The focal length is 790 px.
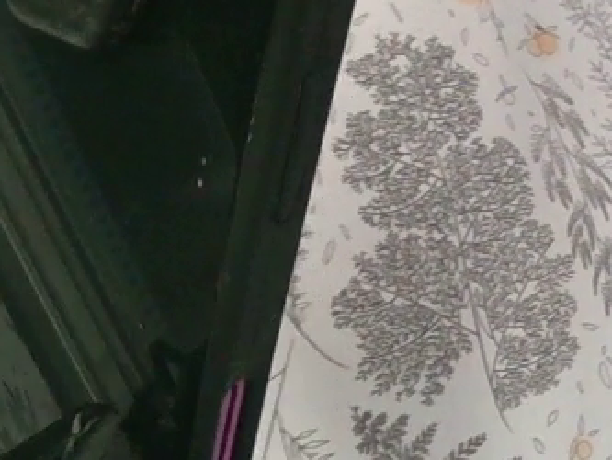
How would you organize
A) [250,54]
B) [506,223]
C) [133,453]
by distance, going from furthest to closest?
[506,223], [133,453], [250,54]

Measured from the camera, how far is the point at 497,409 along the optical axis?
30.0 cm

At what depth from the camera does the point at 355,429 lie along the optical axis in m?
0.281

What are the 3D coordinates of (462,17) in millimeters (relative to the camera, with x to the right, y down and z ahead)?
(67, -91, 325)

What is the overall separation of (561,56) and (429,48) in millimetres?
69

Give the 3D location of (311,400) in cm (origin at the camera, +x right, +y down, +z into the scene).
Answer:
(0.3, 5.7, 27.9)

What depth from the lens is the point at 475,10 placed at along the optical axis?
12.95 inches

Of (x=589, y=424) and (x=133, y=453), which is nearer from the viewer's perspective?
(x=133, y=453)

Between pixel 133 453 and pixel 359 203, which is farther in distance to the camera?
pixel 359 203

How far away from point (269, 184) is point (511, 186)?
24.9 centimetres

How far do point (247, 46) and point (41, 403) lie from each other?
2.44 inches

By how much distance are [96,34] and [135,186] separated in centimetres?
1.8

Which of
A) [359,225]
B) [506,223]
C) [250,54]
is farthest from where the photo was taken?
[506,223]

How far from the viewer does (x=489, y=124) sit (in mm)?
321

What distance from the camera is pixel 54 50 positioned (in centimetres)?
9.7

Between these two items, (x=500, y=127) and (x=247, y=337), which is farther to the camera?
(x=500, y=127)

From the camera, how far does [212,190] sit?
90 mm

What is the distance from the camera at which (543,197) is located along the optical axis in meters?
0.324

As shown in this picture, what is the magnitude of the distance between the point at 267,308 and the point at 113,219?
0.070 ft

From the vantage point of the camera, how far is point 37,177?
105 mm

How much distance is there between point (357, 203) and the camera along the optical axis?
0.296 metres

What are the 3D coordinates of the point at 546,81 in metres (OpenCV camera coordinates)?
(0.107, -0.065, 0.335)

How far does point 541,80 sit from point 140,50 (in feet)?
0.908
